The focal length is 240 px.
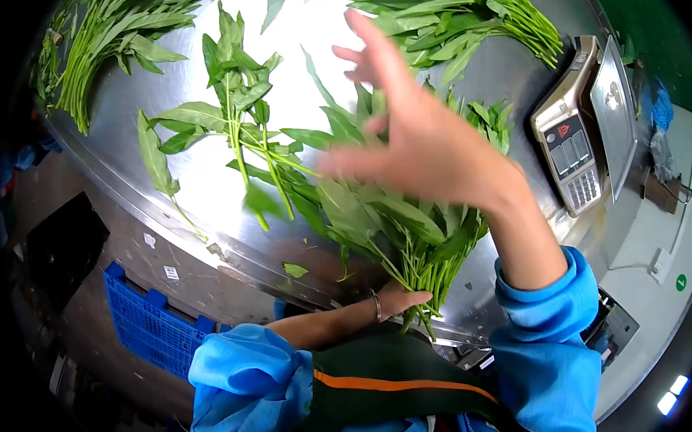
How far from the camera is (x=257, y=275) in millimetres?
377

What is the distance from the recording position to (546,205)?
42.2 centimetres

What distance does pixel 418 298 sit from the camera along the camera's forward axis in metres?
0.371

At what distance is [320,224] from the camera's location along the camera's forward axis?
1.166 feet

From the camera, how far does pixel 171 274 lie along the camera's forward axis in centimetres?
128.3

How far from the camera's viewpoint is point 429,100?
0.120 m

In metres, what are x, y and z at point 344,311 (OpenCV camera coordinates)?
(-0.004, 0.142, 0.339)

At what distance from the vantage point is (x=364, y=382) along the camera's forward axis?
0.181 meters

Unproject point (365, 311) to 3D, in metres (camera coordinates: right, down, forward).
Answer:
(0.029, 0.150, 0.355)

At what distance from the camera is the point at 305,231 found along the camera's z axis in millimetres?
362

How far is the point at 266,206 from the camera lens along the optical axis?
0.619ft

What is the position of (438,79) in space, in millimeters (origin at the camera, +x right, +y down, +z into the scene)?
(130, -197, 288)

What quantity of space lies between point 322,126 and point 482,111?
243 millimetres

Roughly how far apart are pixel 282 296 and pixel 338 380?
0.222m
